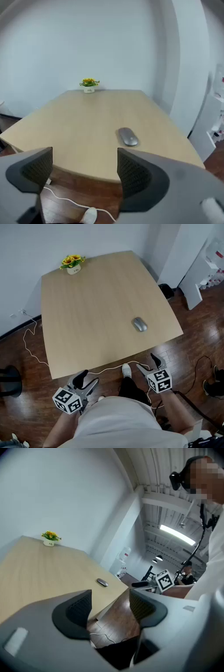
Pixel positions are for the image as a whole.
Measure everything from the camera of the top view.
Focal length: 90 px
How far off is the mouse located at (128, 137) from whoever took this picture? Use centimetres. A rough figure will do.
approx. 34 cm
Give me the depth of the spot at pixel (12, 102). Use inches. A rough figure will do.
approx. 44 in
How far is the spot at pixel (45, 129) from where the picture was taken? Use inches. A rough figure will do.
approx. 14 in
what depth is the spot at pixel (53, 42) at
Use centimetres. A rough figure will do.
approx. 75 cm
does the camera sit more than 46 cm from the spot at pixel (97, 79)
yep
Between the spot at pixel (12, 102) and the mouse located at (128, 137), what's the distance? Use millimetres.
approx. 2437 mm
